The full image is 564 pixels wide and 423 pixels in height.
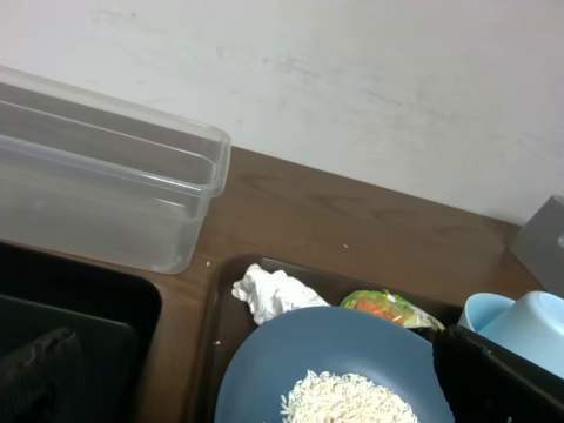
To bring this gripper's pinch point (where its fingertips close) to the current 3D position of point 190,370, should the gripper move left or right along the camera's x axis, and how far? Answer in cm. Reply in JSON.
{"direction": "left", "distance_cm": 5.7}

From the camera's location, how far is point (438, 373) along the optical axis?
9.6cm

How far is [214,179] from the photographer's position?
0.305 metres

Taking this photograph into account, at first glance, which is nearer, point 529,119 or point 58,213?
point 58,213

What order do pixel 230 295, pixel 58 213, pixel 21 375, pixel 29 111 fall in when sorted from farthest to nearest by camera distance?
pixel 29 111, pixel 230 295, pixel 58 213, pixel 21 375

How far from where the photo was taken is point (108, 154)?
382 mm

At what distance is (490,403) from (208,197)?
0.241 meters

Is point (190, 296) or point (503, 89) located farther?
point (503, 89)

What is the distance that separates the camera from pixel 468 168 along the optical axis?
0.667 meters

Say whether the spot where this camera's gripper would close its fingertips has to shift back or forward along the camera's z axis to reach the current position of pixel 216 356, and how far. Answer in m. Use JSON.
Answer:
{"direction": "forward", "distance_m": 0.181}

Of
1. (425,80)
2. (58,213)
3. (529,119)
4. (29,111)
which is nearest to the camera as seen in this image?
(58,213)

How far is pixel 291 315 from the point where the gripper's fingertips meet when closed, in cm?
17.3

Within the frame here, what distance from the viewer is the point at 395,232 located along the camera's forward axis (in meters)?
0.544

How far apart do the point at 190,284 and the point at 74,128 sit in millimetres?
200

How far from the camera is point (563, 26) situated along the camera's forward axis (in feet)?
1.842

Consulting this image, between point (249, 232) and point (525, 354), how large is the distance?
27.4 centimetres

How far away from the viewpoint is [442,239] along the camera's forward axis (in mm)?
576

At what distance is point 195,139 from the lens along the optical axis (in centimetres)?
38.4

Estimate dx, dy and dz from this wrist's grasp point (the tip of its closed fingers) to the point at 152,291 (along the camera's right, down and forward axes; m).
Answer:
(-0.083, 0.022, 0.163)

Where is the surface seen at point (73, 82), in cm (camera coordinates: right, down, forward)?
(-30.9, -19.0, 54.2)

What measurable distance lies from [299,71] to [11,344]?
0.483 m

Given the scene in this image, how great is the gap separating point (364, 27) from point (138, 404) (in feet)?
1.742

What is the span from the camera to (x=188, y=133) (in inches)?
15.01

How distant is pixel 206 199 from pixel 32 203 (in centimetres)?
13.7

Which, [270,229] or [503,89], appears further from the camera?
[503,89]

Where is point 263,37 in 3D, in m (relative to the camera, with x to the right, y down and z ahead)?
(-0.026, -0.245, 0.534)

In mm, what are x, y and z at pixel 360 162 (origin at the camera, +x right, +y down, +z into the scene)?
(129, -81, 646)
